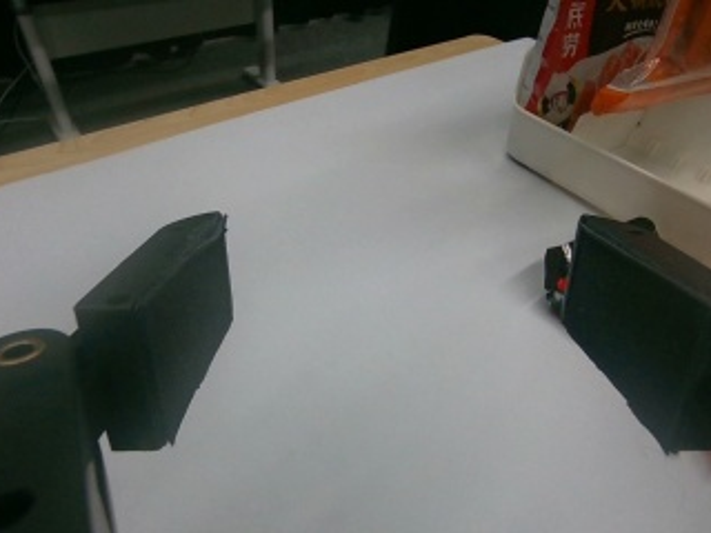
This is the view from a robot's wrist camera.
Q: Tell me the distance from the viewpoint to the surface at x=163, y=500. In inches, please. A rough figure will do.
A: ~8 in.
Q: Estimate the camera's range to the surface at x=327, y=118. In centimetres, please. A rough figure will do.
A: ~46 cm.
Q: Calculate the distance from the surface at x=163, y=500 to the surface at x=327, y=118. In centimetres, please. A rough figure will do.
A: ~35 cm.
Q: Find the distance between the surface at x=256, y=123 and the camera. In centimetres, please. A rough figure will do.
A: ~44 cm.
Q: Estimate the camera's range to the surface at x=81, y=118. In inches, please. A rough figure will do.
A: ~65 in.
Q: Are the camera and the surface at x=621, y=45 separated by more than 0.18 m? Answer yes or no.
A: Yes.
